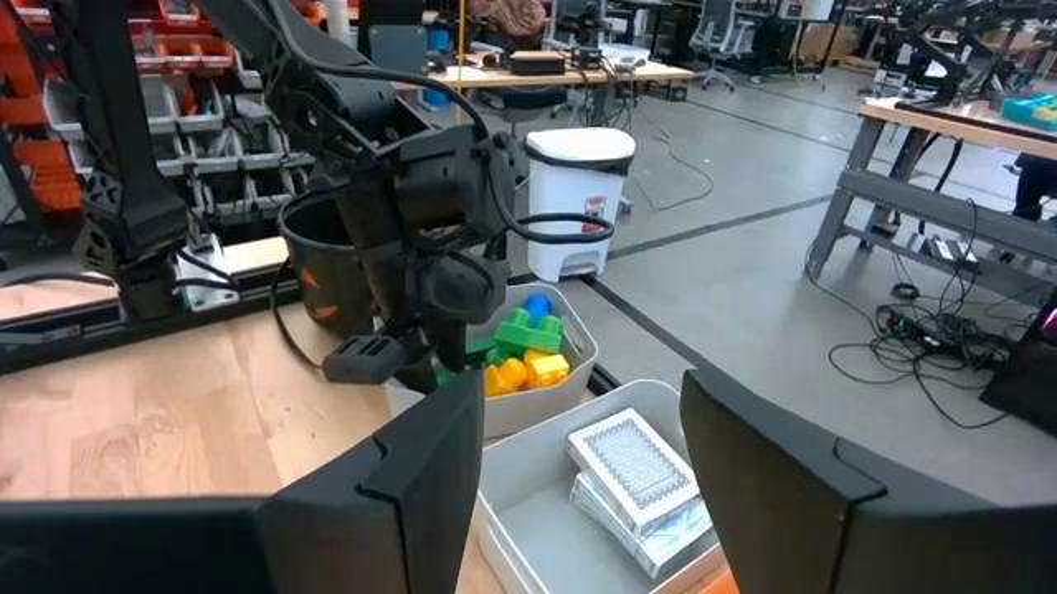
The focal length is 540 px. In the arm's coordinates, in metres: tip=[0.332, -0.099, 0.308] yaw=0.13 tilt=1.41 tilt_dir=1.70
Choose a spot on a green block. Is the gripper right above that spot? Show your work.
Green block: at (519, 337)
Where the gripper would land: below the picture
Offset right in the picture: about -0.017 m
Offset up in the picture: about 0.348 m
Picture right, in the arm's axes = (cos(yaw), sin(yaw)) = (cos(0.13), sin(0.13)) = (0.992, 0.130)
Picture up, in the arm's axes = (-sin(yaw), cos(yaw)) = (-0.130, 0.992)
Move = offset right * picture right + offset up * picture up = -0.017 * (0.992, 0.130) + 0.348 * (-0.130, 0.992) = (-0.062, 0.343) m
Target = tip + move = (0.332, -0.099) + (-0.062, 0.343) = (0.270, 0.244) m
Distance to move = sqrt((-0.062)^2 + 0.343^2) = 0.349 m
Lined up (within 0.02 m)? 0.349 >= 0.02, so no
